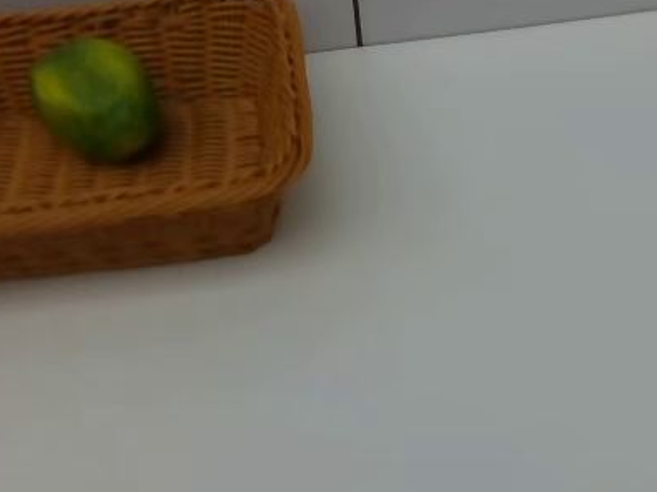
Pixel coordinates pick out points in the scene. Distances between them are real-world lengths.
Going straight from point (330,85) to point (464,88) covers 8.7 cm.
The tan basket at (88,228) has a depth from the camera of 49.1 cm.
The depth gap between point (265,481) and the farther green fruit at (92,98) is 12.6 cm.
